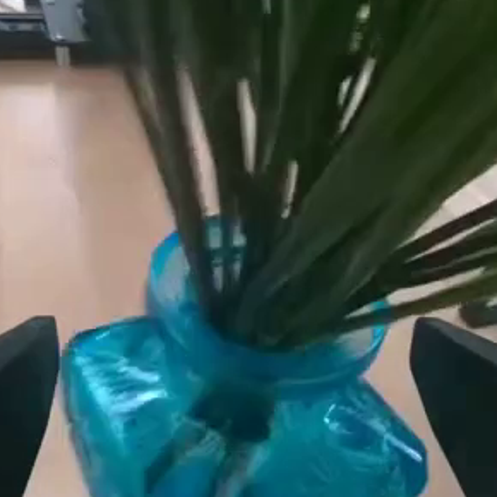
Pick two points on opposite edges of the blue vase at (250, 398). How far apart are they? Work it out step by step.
True size ≈ 7.3 cm
Edges: (64, 398), (381, 398)
Size in pixels = 381 − 64 = 317 px
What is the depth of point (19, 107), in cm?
42.6
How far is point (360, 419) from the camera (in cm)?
11.9
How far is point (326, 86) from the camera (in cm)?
6.4
